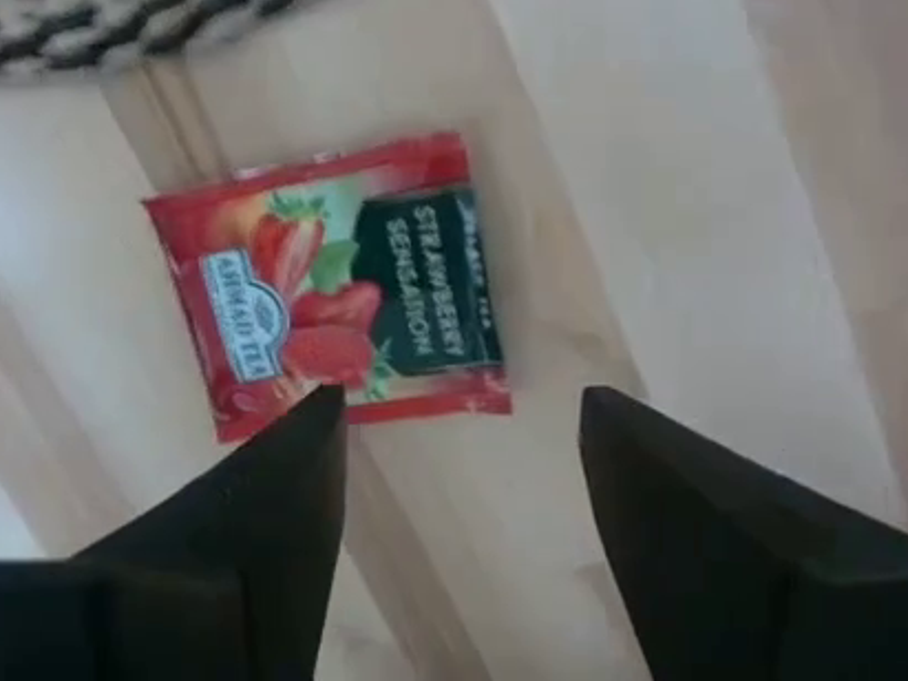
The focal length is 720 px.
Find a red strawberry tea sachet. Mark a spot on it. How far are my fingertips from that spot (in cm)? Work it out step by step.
Where the fingertips would meet: pixel (468, 408), depth ≈ 10.9 cm
Red strawberry tea sachet: pixel (328, 264), depth ≈ 16.5 cm
Ahead = object depth - fingertip depth = 16.5 - 10.9 = 5.6 cm
Right of the fingertips ≈ -2.7 cm
Down from the fingertips ≈ -2.4 cm
Straight-line distance = sqrt(ahead^2 + right^2 + down^2) = sqrt(5.6^2 + (-2.7)^2 + (-2.4)^2) = 6.7 cm
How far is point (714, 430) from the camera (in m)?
0.17
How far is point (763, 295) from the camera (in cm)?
15.4
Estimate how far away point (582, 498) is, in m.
0.18
